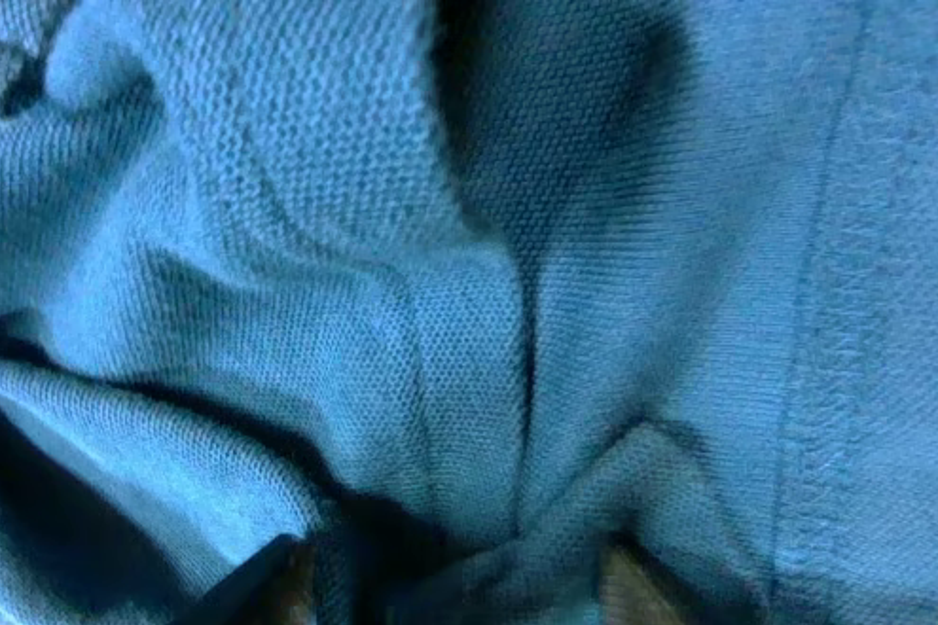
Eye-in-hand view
[INFO] Euclidean distance to the blue garment at (489, 283) from fingertips: 4 centimeters
